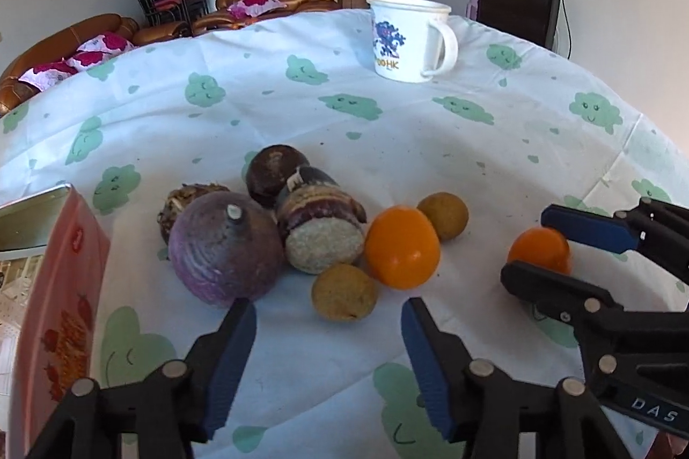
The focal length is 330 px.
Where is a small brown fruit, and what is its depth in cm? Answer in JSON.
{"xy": [445, 209], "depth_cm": 16.5}
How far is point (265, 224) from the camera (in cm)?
13.5
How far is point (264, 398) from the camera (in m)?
0.12
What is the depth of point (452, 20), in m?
0.43
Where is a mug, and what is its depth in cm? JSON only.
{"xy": [410, 28], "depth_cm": 29.9}
